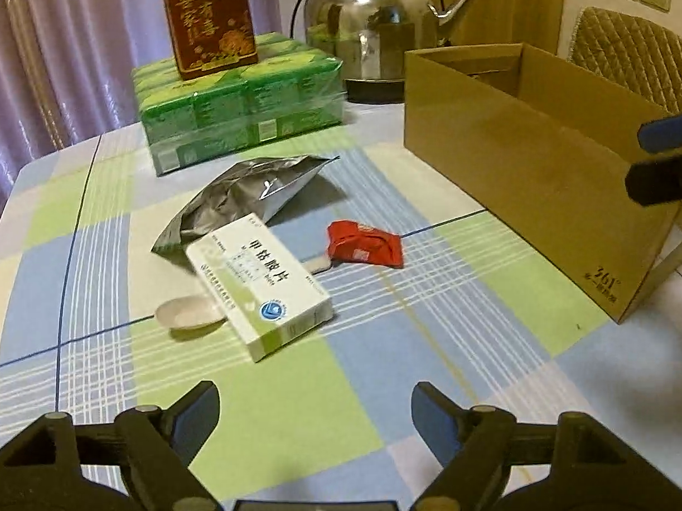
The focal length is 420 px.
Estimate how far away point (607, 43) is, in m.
0.664
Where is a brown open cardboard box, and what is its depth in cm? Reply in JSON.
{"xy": [536, 178], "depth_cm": 32.3}
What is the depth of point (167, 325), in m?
0.306
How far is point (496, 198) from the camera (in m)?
0.387
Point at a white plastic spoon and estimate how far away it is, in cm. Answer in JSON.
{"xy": [187, 314], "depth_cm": 32.2}
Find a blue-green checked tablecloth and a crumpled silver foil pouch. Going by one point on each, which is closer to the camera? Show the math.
Blue-green checked tablecloth: pixel (269, 406), depth ≈ 27.2 cm
Crumpled silver foil pouch: pixel (245, 195), depth ≈ 38.1 cm
Comparison: 27.2 < 38.1
Answer: blue-green checked tablecloth
